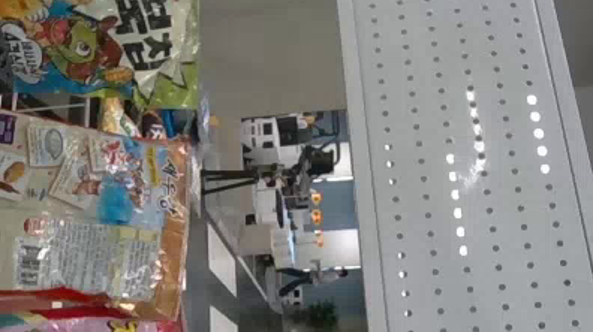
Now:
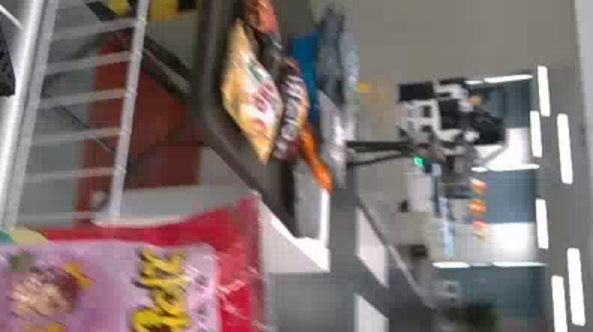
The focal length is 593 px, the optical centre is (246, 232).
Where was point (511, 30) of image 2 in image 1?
[336, 77]
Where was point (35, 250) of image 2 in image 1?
[40, 327]
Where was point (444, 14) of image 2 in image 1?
[280, 61]
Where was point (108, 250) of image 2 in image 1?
[88, 323]
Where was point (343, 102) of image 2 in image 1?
[198, 141]
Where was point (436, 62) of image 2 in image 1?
[275, 100]
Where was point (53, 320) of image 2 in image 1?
out of view
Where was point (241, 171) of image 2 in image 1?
hidden
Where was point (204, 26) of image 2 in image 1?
hidden
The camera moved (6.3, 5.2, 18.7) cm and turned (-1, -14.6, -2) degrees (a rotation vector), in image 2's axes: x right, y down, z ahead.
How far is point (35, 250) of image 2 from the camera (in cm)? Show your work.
Match in image 1: (40, 327)
Lens distortion: small
Without the rotation = (40, 327) rotated by (1, 14.6, 2) degrees = (196, 307)
Shift in x = 196 - 35 = 161 px
Pixels from centre = 196 - 246 = -50 px
Depth = (focal length * move right - pixels from centre * move ahead) / shift = (593 * 6.3 - (-50) * 18.7) / 161 = (3735.9 - (-935)) / 161 = 4670.9 / 161 = 29.0 cm
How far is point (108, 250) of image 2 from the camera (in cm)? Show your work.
Match in image 1: (88, 323)
Lens distortion: small
Without the rotation = (88, 323) rotated by (1, 14.6, 2) degrees = (240, 307)
Shift in x = 240 - 108 = 132 px
Pixels from centre = 240 - 246 = -6 px
Depth = (focal length * move right - pixels from centre * move ahead) / shift = (593 * 6.3 - (-6) * 18.7) / 132 = (3735.9 - (-112.2)) / 132 = 3848.1 / 132 = 29.2 cm
